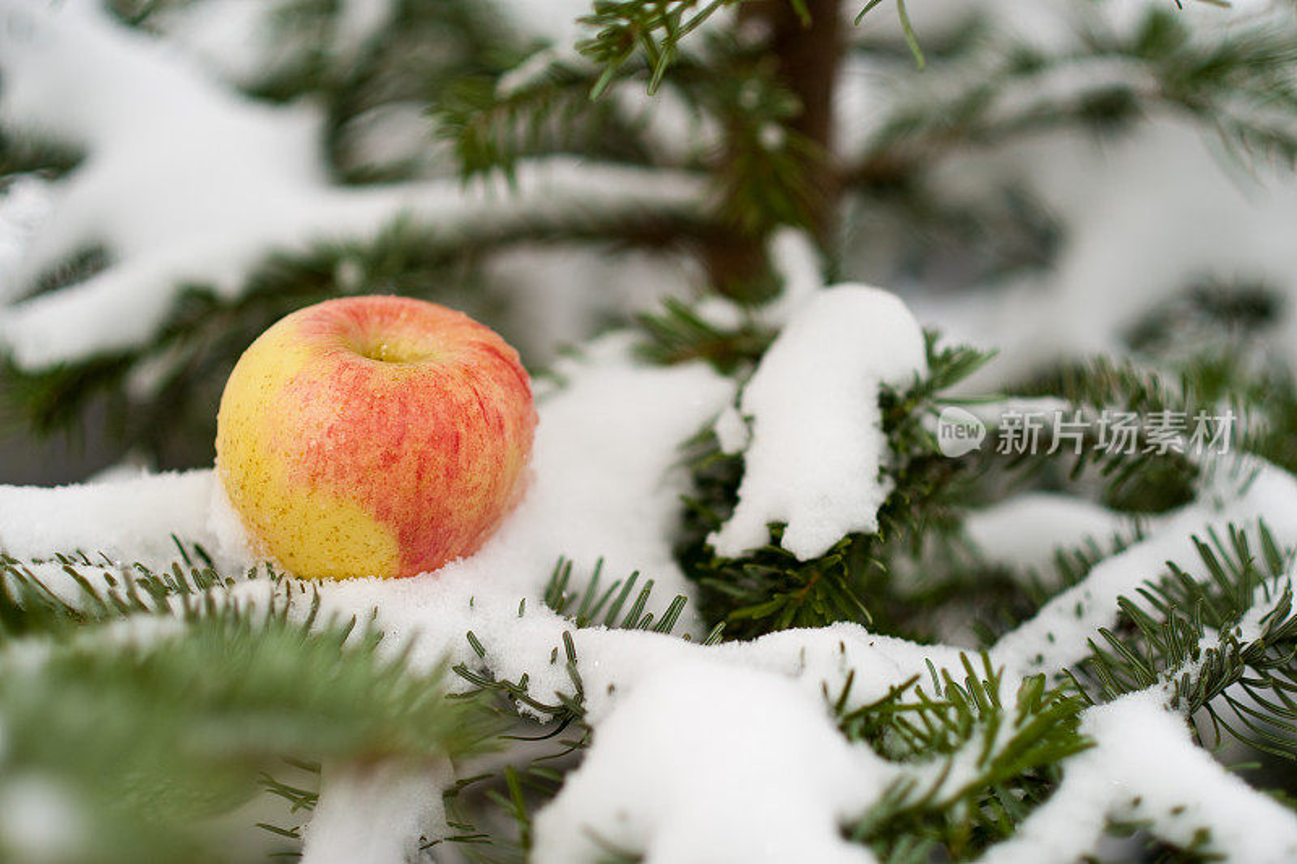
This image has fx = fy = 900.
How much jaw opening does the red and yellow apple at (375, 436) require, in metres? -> Around 0.073 m, I'd say.
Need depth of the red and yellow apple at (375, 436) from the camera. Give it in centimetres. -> 20.1 cm.
